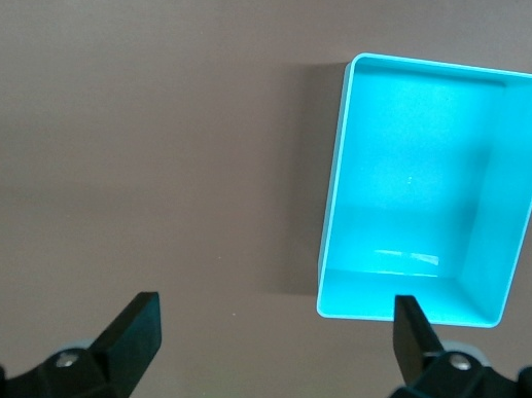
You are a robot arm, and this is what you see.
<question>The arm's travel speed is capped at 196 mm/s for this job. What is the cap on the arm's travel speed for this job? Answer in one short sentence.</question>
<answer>The arm's travel speed is capped at 196 mm/s.</answer>
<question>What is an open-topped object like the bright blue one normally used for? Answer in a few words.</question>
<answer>Holding or storing small items</answer>
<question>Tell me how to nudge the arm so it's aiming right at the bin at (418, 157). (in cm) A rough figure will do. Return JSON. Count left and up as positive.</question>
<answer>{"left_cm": -17, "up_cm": 2}</answer>
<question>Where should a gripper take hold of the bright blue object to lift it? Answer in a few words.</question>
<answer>By one of its rim edges</answer>
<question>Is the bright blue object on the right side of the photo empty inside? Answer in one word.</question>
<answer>Yes</answer>
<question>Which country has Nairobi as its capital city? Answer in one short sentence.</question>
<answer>Nairobi is the capital of Kenya.</answer>
